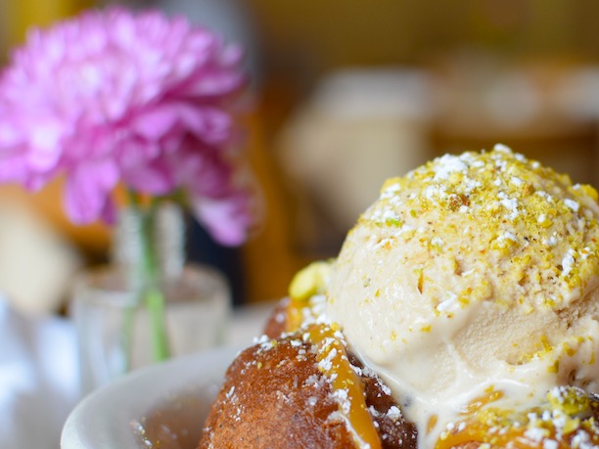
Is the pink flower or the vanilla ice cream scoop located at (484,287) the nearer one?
the vanilla ice cream scoop
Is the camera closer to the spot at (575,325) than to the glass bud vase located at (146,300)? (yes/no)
yes
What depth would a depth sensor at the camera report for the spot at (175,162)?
approx. 38.7 centimeters
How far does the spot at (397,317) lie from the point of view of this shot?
approx. 28.6 centimeters
